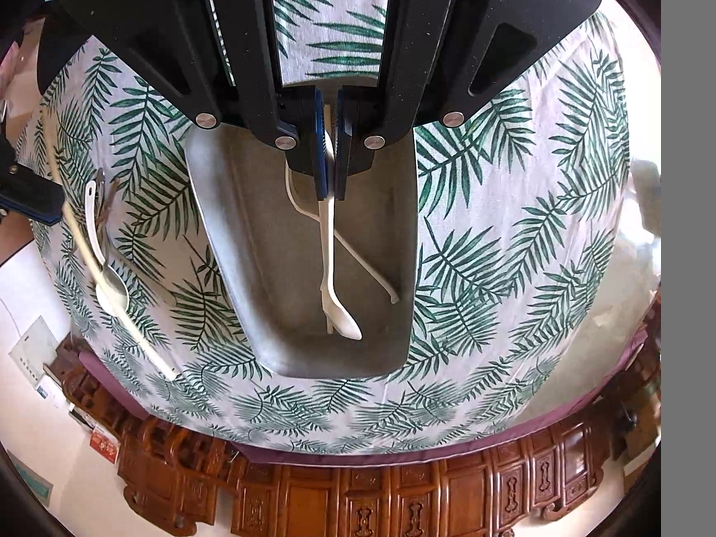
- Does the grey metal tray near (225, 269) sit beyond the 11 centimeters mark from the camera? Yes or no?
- Yes.
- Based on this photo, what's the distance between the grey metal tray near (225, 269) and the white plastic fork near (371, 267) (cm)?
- 10.8 centimeters.
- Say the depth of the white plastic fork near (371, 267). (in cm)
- 19.7 centimeters.
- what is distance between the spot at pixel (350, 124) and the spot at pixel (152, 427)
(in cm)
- 96.9 centimeters.
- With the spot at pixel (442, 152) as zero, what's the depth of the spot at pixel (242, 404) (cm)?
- 18.8 centimeters.
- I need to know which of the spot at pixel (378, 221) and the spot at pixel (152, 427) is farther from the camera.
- The spot at pixel (152, 427).
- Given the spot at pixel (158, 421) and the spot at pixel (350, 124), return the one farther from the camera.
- The spot at pixel (158, 421).
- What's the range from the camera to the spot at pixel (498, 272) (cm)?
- 19.6 centimeters.
